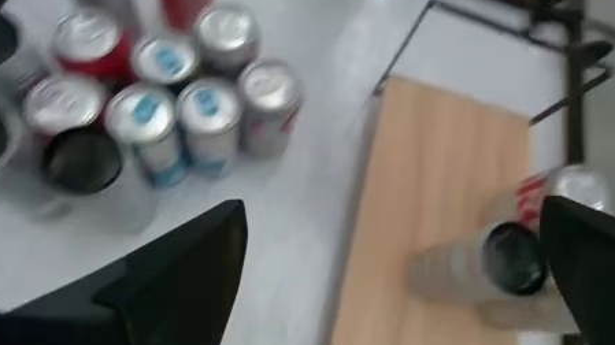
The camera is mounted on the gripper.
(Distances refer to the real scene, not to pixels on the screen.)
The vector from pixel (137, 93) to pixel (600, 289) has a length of 36.5 centimeters.
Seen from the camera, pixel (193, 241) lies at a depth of 8.3 centimeters.
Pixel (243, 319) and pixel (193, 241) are 41.0 centimeters apart.
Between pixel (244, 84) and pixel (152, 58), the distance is 7.9 centimeters.
